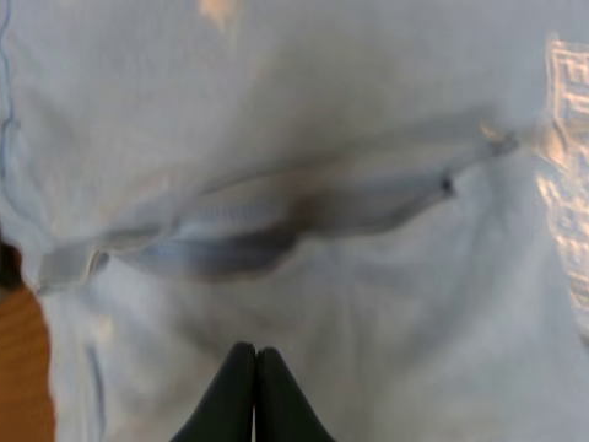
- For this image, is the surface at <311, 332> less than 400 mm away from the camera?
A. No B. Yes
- B
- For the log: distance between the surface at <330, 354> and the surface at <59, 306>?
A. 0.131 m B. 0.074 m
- A
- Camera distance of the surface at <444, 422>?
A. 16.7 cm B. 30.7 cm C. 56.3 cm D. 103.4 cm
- A
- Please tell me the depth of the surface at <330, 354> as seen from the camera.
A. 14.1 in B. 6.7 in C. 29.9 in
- B
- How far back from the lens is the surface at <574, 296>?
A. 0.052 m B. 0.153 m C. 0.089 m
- B
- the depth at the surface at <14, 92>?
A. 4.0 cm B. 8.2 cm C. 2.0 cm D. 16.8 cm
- D
